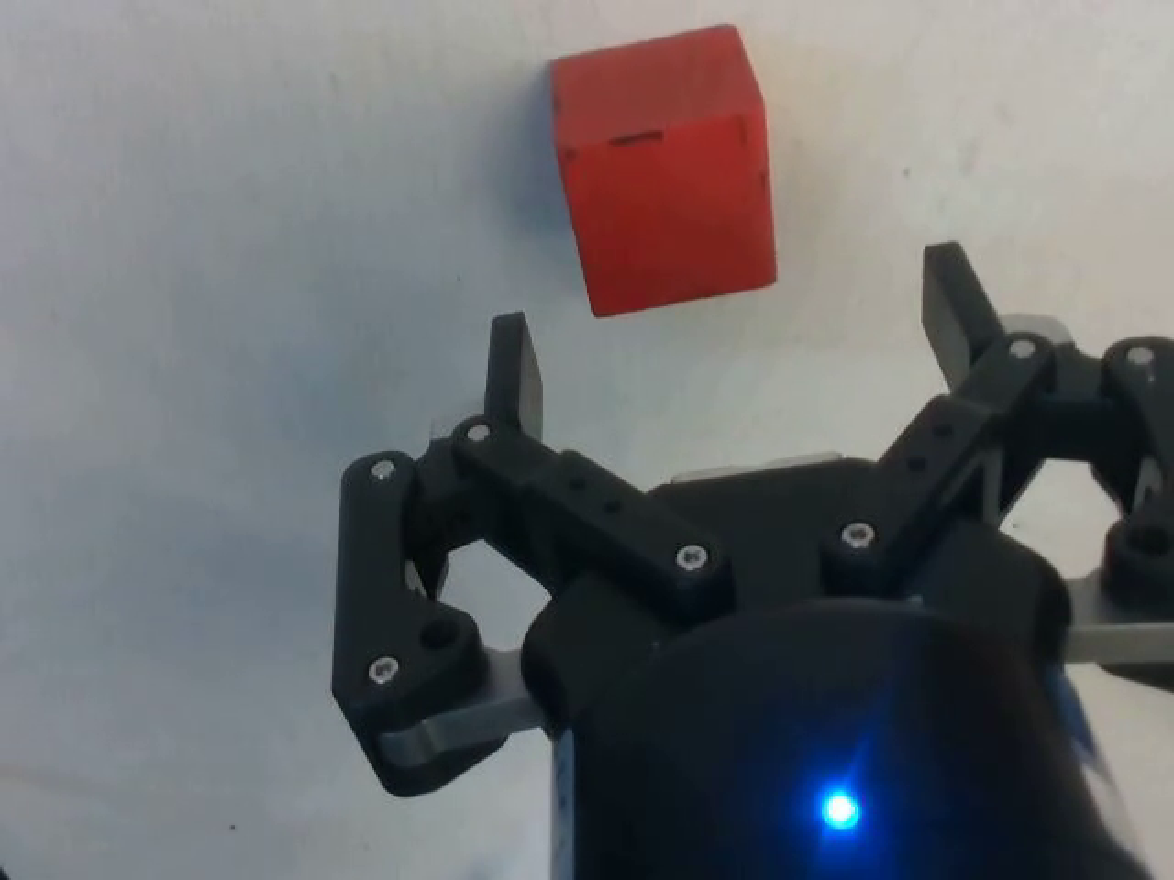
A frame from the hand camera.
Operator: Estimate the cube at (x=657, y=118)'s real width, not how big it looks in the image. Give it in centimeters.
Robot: About 4.8 centimeters
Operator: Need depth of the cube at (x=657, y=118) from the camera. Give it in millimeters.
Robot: About 261 millimeters
